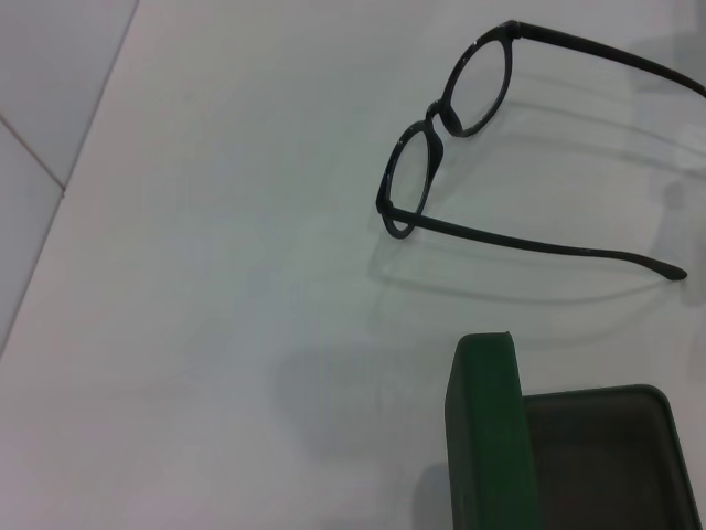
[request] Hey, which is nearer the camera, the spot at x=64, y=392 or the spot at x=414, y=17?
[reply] The spot at x=64, y=392.
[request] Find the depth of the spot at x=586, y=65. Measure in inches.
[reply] 16 inches.
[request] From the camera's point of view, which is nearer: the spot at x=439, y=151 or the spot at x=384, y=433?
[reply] The spot at x=384, y=433.
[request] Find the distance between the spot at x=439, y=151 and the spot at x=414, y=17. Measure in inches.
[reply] 6 inches.
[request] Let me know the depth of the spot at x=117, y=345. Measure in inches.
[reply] 15 inches.
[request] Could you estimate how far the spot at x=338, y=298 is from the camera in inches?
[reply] 14 inches.
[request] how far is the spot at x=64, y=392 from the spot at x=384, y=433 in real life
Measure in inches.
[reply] 7 inches.
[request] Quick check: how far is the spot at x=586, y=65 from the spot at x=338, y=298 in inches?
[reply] 8 inches.
